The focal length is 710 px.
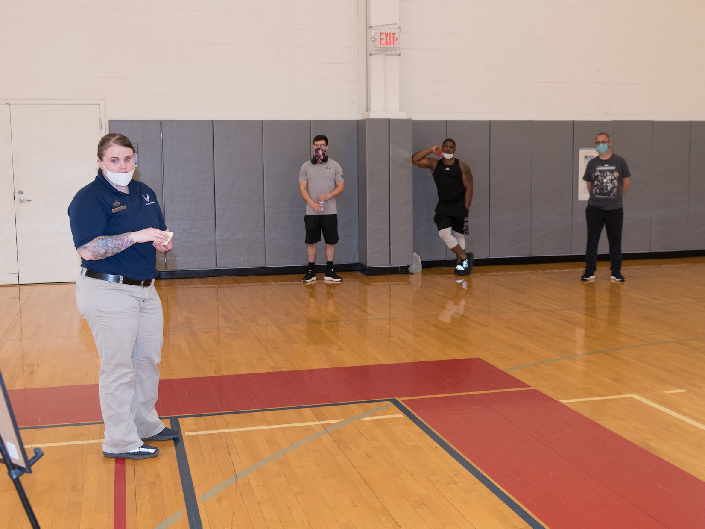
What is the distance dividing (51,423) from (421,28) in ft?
27.4

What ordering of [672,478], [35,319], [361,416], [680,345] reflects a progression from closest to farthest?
[672,478] < [361,416] < [680,345] < [35,319]

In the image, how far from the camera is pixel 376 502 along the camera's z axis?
3320mm

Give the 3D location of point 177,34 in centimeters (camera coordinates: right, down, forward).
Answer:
(-245, -323, 1010)

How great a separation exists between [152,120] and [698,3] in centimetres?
912

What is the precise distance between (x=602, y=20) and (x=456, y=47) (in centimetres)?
260

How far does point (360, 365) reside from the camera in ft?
18.6

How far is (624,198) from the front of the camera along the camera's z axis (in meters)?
11.8

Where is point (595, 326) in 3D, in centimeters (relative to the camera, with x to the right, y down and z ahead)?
(236, 60, 691)

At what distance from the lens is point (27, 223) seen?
9938 millimetres

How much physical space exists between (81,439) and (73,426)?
0.26 meters

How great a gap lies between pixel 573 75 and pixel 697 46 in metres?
2.39

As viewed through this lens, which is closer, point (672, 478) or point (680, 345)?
point (672, 478)

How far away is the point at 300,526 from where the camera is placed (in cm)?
310

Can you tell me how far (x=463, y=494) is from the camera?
3366mm

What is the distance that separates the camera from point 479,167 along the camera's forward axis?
11.2 metres

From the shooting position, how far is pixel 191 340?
6575 mm

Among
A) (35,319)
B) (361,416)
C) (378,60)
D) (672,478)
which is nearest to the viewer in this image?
(672,478)

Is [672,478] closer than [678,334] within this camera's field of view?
Yes

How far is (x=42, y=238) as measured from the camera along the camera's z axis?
32.8 feet

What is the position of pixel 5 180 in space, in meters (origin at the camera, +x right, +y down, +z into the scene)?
(-4.71, -1.14, 9.80)

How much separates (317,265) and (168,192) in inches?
95.6

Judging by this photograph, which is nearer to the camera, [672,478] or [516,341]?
[672,478]
